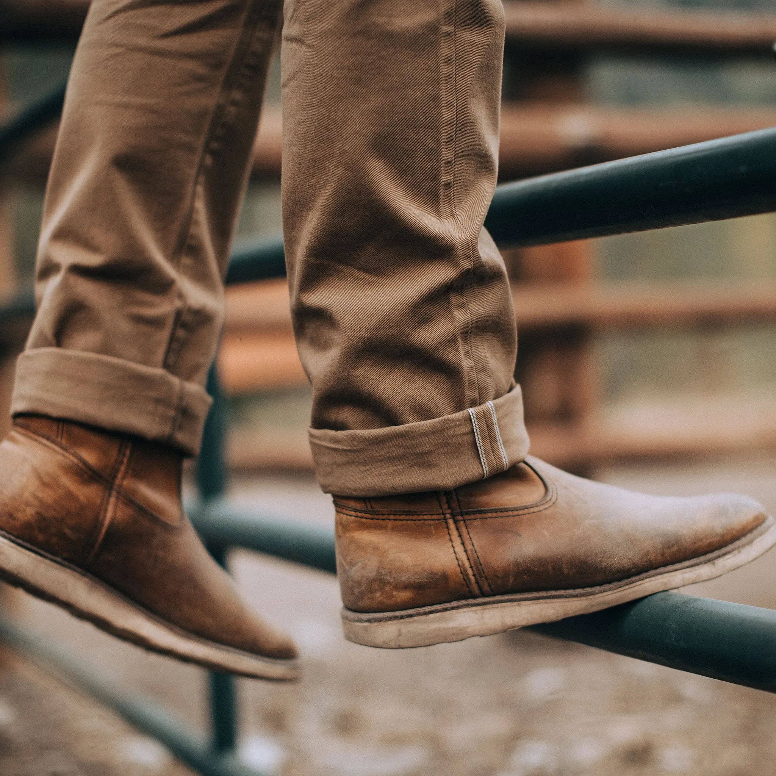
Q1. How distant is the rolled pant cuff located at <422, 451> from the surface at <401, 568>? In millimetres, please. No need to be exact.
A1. 92

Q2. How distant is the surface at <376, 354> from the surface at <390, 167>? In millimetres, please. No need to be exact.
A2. 132

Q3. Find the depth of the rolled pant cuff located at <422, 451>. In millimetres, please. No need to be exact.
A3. 842

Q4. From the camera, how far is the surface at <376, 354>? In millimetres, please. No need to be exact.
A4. 834

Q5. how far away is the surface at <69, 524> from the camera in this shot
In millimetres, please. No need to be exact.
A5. 927

